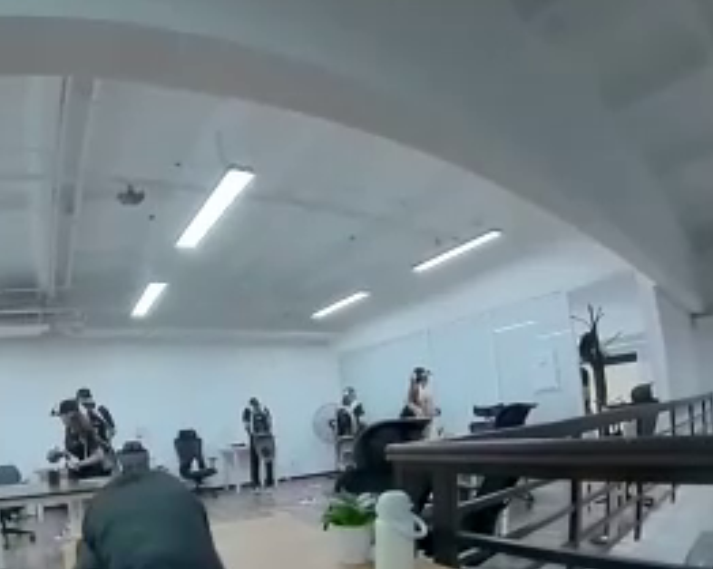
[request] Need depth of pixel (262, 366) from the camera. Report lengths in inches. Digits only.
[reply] 252.7
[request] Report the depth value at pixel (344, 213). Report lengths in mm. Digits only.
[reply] 5138
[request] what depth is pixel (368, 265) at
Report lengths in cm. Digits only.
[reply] 700.4
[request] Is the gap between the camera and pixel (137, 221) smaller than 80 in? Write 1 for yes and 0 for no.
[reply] 0
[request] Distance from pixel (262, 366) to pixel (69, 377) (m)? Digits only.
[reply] 3.015
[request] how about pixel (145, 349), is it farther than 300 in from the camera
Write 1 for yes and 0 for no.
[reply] 0
